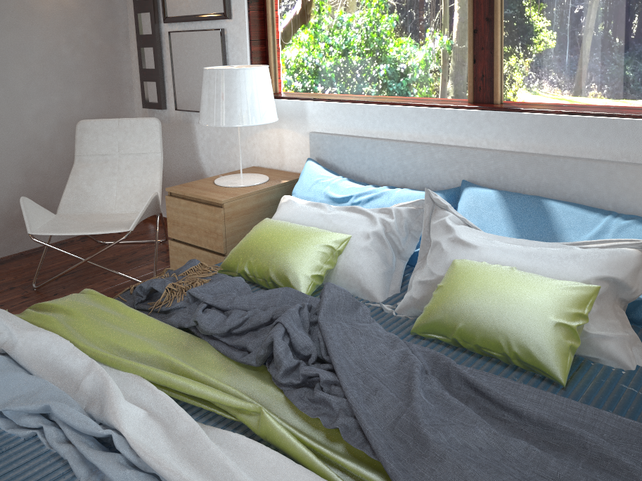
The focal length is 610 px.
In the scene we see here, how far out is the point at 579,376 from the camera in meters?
1.77

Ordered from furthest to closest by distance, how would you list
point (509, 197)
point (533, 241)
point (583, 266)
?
point (509, 197) > point (533, 241) > point (583, 266)

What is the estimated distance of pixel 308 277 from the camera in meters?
2.26

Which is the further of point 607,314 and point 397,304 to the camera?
point 397,304

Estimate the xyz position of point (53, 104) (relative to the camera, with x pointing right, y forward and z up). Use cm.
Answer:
(-167, 374, 84)

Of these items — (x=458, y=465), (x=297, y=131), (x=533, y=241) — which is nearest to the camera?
(x=458, y=465)

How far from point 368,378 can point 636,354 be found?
2.72 ft

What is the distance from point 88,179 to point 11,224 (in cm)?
60

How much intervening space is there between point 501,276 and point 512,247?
0.18m

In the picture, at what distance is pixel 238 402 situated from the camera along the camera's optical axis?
1.56m

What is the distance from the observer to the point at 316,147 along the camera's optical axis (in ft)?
10.3

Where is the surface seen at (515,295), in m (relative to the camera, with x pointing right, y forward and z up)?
(0.55, 1.81, -0.15)

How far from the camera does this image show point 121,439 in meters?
1.45

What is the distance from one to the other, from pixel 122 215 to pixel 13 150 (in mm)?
831

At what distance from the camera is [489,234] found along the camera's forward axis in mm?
2150

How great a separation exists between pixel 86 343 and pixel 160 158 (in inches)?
73.8

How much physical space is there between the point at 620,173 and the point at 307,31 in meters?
1.75

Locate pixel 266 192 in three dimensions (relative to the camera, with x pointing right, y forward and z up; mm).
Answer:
(-268, 3010, 236)

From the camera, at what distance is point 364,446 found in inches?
53.6

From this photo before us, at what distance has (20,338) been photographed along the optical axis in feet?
6.15

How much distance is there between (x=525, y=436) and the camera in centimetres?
136

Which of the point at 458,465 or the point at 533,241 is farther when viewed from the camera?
the point at 533,241

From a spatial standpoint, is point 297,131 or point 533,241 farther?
point 297,131
